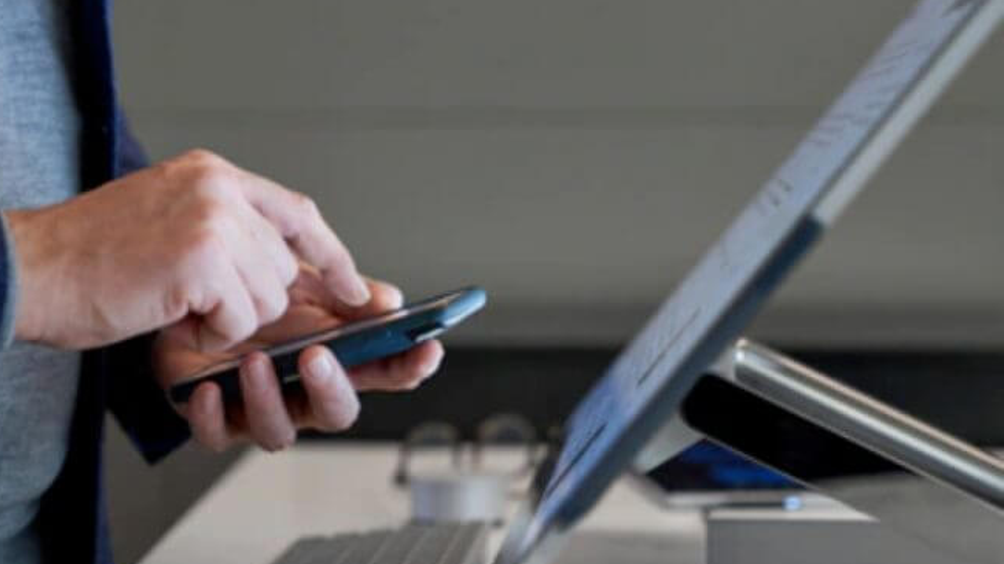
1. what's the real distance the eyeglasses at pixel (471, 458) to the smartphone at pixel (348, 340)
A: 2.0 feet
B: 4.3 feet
A
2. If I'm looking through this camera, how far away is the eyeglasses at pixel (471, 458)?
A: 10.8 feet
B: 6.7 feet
B
